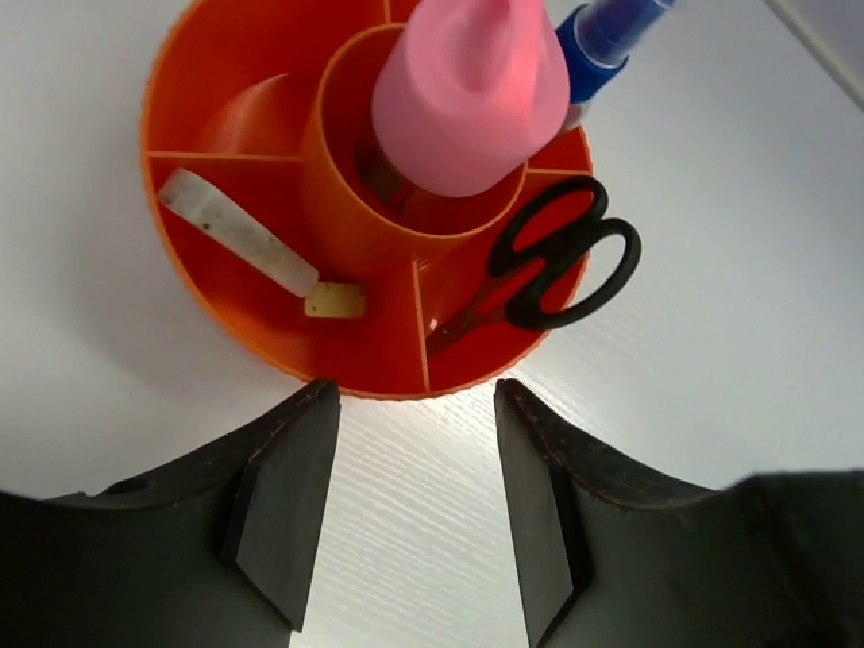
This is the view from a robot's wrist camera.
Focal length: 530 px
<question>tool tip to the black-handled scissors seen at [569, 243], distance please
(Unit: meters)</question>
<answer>approx. 0.071 meters</answer>
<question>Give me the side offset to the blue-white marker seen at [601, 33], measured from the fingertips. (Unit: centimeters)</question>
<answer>right 4.9 centimeters</answer>
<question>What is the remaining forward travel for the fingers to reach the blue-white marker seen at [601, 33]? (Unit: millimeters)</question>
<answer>approx. 65 millimeters</answer>
